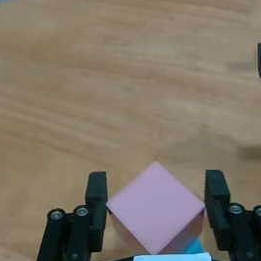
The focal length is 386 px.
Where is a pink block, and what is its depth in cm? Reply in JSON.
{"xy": [154, 207], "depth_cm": 15.2}
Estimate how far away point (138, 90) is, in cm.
32.4
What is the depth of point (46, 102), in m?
0.325
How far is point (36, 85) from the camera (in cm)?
33.9
